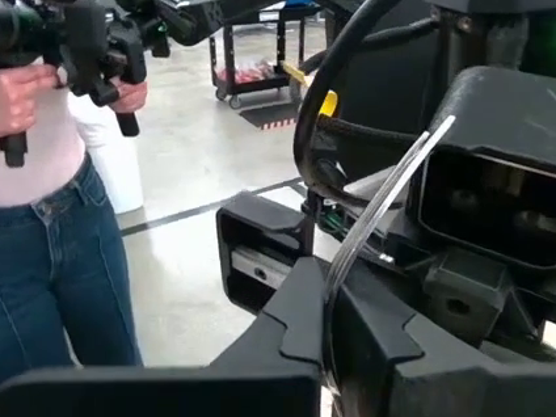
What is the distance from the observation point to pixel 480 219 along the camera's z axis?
5.18 inches

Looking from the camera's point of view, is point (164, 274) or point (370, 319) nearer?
point (370, 319)

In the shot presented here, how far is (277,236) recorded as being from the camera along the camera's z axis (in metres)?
0.154

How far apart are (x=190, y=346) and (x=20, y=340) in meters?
1.063

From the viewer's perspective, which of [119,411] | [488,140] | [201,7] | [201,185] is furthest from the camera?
[201,185]

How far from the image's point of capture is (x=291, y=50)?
4.703 m

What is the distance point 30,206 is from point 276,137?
3.148 meters

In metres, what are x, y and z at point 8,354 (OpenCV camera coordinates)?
(-0.439, 0.238, 0.690)

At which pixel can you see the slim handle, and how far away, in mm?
[348,256], 94 mm

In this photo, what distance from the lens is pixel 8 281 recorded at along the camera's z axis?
2.137ft

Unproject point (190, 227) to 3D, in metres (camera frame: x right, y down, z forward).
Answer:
(-0.503, 0.110, 2.469)

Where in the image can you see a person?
[9, 173]

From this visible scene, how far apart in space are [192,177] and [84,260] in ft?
7.582

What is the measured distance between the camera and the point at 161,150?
3.421 metres

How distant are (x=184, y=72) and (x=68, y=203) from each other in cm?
495.1

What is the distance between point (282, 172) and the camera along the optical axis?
311.6 cm

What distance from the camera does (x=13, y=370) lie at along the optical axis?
27.77 inches

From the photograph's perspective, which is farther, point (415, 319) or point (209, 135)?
point (209, 135)

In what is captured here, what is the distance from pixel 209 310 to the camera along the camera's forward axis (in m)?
1.889
